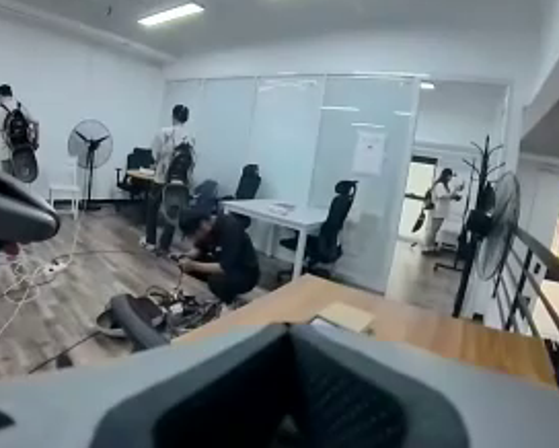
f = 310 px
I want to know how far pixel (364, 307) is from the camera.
approximately 1.20 metres
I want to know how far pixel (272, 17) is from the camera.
approximately 3.72 metres
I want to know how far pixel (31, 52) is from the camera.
approximately 3.45 metres
